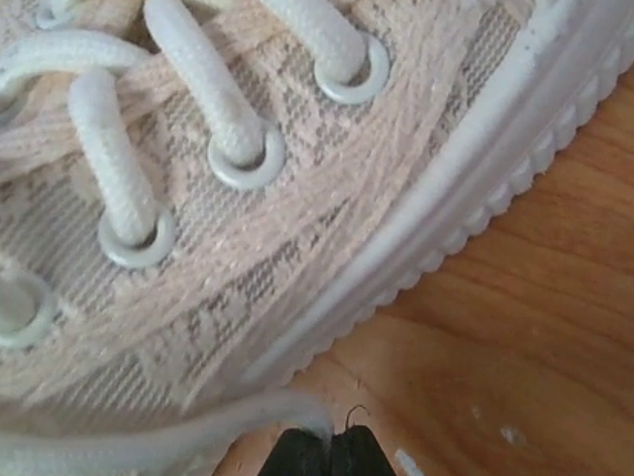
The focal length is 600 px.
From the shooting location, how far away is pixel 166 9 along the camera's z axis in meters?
0.073

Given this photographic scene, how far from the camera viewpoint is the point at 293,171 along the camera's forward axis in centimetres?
7.1

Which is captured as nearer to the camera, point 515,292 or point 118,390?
point 118,390

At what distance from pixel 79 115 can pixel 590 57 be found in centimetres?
6.6

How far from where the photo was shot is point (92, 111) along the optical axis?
6.9 cm

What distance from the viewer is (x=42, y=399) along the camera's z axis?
0.218ft

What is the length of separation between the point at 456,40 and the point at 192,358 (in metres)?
0.049

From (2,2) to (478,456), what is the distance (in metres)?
0.109

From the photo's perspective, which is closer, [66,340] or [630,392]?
[66,340]

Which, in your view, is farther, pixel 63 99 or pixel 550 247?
pixel 550 247

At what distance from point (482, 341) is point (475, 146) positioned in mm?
50

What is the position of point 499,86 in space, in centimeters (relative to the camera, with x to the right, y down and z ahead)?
(2.2, -1.8, 7.3)

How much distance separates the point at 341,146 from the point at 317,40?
0.040 feet

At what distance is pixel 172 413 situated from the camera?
73 millimetres

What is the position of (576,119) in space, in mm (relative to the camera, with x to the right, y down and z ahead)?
(41, -19, 94)

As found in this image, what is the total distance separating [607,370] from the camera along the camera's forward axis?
0.106m

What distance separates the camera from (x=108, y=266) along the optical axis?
0.225 ft

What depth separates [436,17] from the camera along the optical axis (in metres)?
0.070

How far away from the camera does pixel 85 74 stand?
2.87 inches

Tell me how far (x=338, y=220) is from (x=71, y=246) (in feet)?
0.101

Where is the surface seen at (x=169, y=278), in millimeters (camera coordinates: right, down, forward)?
(-17, 5, 70)
